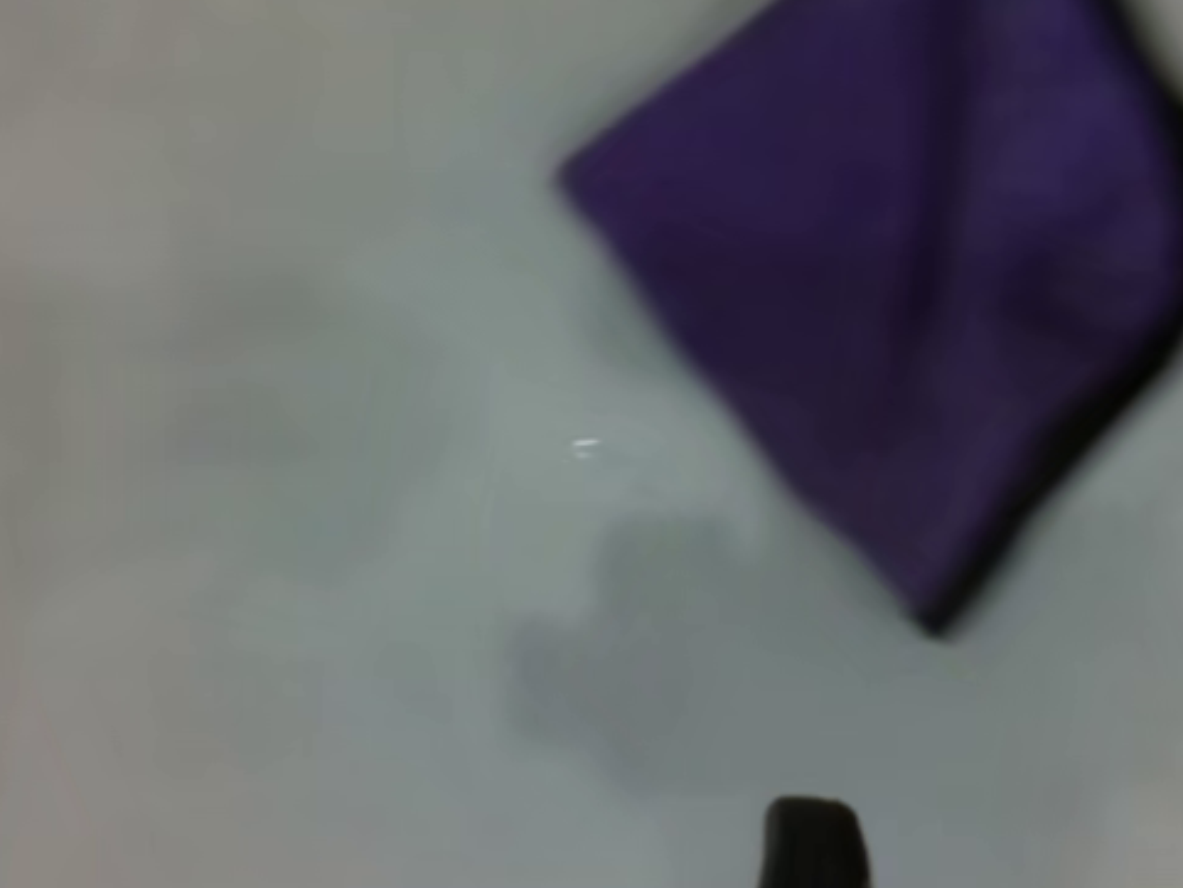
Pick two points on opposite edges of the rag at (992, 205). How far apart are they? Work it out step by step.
True size ≈ 11.2 cm
Opposite edges: (738, 414), (1157, 71)
Size in pixels = √((1157 - 738)² + (414 - 71)²) = 541 px
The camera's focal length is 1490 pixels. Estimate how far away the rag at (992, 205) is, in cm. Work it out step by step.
Depth = focal length · true size / size in pixels = 1490 · 11.2 / 541 = 30.8 cm
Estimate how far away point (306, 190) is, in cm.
31.1
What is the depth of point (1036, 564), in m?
0.318
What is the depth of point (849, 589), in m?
0.316
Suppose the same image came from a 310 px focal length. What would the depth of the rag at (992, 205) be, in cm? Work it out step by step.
Depth = focal length · true size / size in pixels = 310 · 11.2 / 541 = 6.4 cm
